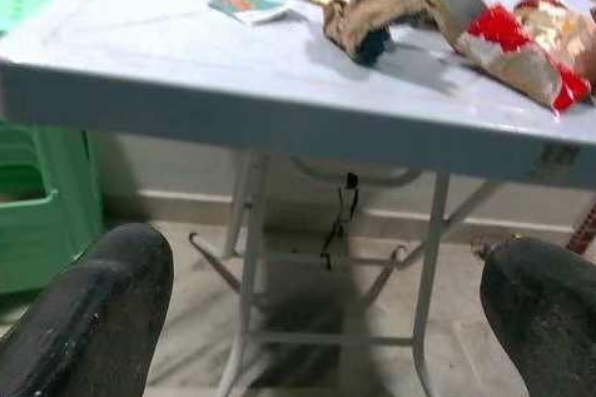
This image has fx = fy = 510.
1. How wide do my fingers need to spread to hold the red Colgate wrapper at 496,43 in centimeters?
4 centimeters
2. Let me know the length of the red Colgate wrapper at 496,43. Use centimeters.
11 centimeters
3. what is distance of the red Colgate wrapper at 496,43 to the camera
Use centimeters.
44 centimeters
